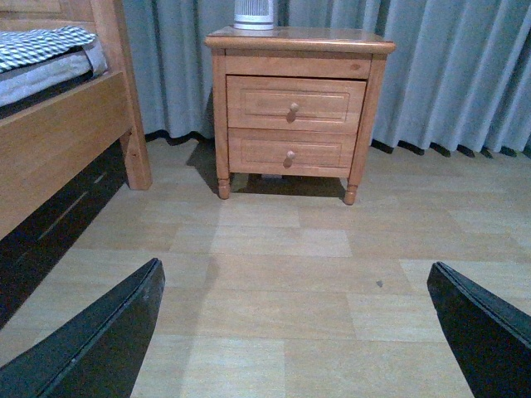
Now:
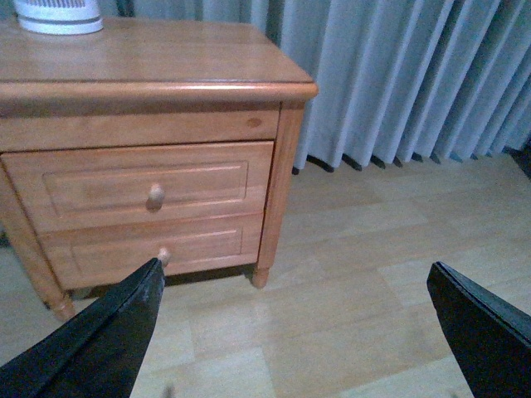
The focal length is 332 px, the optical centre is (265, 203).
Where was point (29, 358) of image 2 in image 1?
on the gripper
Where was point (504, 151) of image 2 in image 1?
out of view
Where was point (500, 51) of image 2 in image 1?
out of view
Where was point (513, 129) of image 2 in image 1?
out of view
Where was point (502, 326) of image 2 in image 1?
on the gripper
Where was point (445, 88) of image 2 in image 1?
out of view
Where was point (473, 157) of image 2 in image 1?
out of view
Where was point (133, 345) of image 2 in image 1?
on the gripper
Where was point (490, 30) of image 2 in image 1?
out of view
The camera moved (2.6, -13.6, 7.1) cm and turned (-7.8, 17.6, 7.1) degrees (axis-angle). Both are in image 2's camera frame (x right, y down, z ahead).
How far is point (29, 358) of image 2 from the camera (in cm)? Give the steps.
In image 1: it moves with the camera, so can't triangulate
Estimated depth ≈ 6.1 cm
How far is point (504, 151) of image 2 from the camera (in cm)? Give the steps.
In image 1: out of view, so can't triangulate
Estimated depth ≈ 152.5 cm
